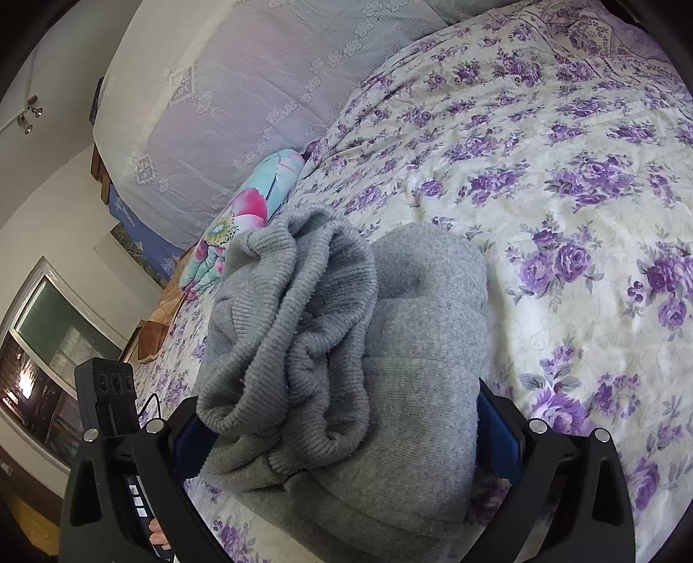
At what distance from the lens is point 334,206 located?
1.291 feet

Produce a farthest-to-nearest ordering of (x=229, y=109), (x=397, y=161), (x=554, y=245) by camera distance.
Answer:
(x=229, y=109) → (x=397, y=161) → (x=554, y=245)

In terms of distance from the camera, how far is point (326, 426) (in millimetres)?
80

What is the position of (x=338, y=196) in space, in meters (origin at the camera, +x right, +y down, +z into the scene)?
(-0.016, -0.164, 0.424)

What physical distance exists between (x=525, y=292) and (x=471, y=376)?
0.193 ft

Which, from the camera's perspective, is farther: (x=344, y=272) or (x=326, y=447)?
(x=344, y=272)

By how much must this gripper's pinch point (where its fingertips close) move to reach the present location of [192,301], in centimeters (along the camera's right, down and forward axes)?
(-52.0, -1.6, 65.1)

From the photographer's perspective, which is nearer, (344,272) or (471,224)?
(344,272)

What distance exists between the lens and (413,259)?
0.381 ft

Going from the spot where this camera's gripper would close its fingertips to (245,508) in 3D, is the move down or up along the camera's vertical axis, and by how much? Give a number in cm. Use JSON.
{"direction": "down", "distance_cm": 9.9}

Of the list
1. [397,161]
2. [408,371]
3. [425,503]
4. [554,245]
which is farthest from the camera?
[397,161]

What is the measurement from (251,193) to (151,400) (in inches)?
21.47

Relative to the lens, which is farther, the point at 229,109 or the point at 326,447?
the point at 229,109

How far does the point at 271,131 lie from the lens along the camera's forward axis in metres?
0.690

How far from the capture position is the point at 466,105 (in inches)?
12.76

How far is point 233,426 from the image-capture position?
0.068 metres

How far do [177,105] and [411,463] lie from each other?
1.101m

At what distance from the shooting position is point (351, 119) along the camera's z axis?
52.9 centimetres

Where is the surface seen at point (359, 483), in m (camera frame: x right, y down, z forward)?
(0.003, 0.061, 0.071)

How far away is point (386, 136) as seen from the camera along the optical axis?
45.8 centimetres

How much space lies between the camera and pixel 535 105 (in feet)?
0.682

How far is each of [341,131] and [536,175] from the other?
538 millimetres

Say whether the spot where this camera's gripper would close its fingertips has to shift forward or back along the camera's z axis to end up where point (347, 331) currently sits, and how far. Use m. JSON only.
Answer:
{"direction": "back", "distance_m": 0.034}

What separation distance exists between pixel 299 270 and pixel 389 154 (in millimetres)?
411

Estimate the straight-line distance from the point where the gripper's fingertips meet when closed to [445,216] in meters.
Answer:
0.136

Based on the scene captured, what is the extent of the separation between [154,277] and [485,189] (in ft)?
6.840

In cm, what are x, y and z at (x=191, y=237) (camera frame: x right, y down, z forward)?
(-77.3, -28.3, 113.1)
